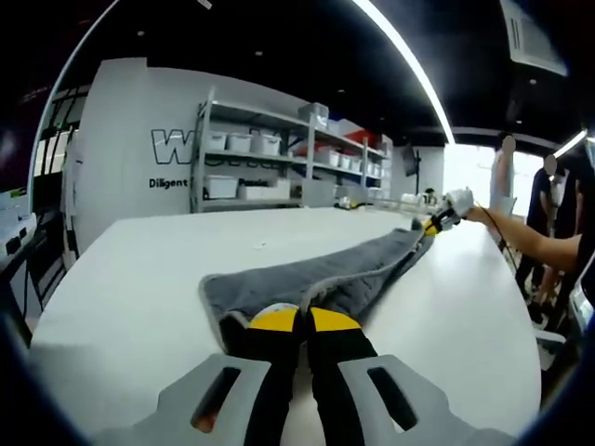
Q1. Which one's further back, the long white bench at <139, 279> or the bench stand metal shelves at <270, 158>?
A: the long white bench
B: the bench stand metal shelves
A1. B

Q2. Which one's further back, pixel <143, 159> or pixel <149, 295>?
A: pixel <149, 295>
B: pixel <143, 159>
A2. B

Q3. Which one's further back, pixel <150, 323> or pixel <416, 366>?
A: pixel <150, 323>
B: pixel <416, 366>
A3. A

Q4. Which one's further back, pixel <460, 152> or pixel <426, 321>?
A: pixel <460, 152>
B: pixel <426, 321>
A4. A

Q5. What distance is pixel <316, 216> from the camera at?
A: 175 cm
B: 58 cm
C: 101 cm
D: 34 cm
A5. C

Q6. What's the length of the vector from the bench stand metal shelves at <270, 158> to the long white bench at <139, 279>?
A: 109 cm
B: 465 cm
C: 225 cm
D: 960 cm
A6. C

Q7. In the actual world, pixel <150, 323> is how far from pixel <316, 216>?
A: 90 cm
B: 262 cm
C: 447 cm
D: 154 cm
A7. A

